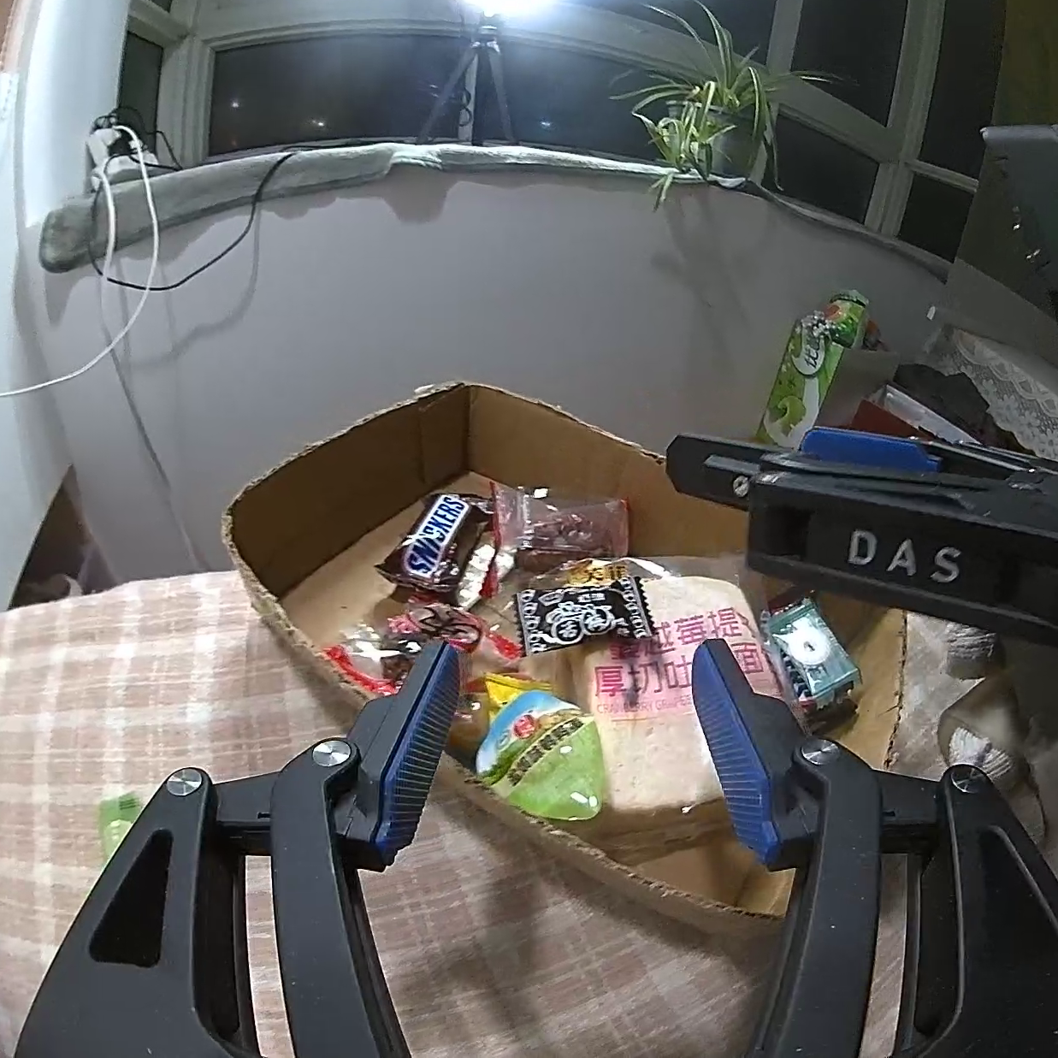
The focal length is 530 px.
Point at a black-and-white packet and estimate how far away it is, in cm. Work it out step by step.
Pixel: (580, 618)
Opposite edges: (518, 624), (647, 604)
Span in the image = √((647 - 518)² + (624 - 604)²) = 131 px
Physical span ≈ 5.0 cm
Depth = focal length × physical span / span in the image = 530 × 5.0 / 131 = 20.2 cm
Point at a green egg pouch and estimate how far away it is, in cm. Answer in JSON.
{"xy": [537, 751], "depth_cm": 14.7}
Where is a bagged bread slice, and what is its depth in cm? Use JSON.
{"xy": [663, 715], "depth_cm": 17.3}
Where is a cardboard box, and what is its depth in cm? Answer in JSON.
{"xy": [347, 493], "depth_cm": 24.6}
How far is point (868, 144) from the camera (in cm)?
135.6
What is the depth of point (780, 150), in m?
1.329
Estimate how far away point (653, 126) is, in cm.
47.3
